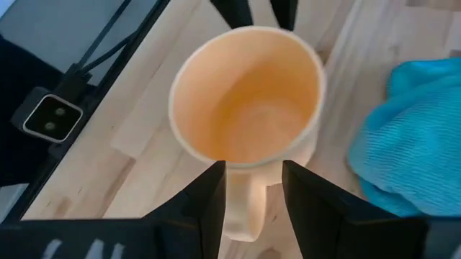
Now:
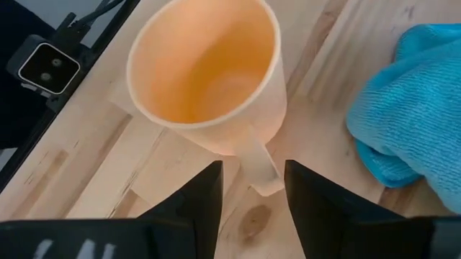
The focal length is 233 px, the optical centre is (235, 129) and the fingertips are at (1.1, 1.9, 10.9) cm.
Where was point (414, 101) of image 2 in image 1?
[411, 142]
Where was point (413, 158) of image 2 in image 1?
[418, 199]
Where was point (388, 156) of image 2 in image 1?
[392, 194]
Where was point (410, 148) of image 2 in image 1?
[413, 189]
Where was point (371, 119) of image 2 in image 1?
[372, 159]
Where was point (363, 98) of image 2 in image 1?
[362, 138]
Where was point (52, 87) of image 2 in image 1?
[55, 135]
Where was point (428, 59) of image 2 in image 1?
[419, 100]
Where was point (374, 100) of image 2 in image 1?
[373, 140]
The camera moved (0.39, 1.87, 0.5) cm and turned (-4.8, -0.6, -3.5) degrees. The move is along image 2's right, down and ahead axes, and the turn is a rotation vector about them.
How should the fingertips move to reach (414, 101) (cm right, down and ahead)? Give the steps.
Same point in image 1: (411, 142)
Lens distortion: small
With the camera's turn undone = (411, 142) rotated by (4.8, 0.6, 3.5) degrees = (414, 133)
Disparity in y = 133 − 101 = 32 px
Pixels from centre = 133 − 129 = 4 px
Depth = (focal length × move down − pixels from centre × move ahead) / disparity = (233 × 1.87 − 4 × 0.5) / 32 = (435.71 − 2) / 32 = 433.71 / 32 = 13.6 cm
Right of the camera ≈ 10.6 cm
Down from the camera ≈ -1.6 cm
Offset = (right, down, depth) − fingertips = (10.6, -1.6, 13.6) − (1.1, 1.9, 10.9) = (9.5, -3.5, 2.7) cm
Between the fingers? no
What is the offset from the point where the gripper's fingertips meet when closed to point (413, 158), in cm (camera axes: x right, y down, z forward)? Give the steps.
Same point in image 1: (418, 199)
Lens distortion: small
With the camera's turn undone = (418, 199) rotated by (4.8, 0.6, 3.5) degrees = (414, 190)
Disparity in y = 190 − 158 = 32 px
Pixels from centre = 190 − 129 = 61 px
Depth = (focal length × move down − pixels from centre × move ahead) / disparity = (233 × 1.87 − 61 × 0.5) / 32 = (435.71 − 30.5) / 32 = 405.21 / 32 = 12.7 cm
Right of the camera = (x − centre x) × depth / focal length = (413 − 235) × 12.7 / 233 = 9.7 cm
Down from the camera = (y − centre y) × depth / focal length = (158 − 129) × 12.7 / 233 = 1.6 cm
Offset = (right, down, depth) − fingertips = (9.7, 1.6, 12.7) − (1.1, 1.9, 10.9) = (8.6, -0.3, 1.8) cm
Between the fingers? no
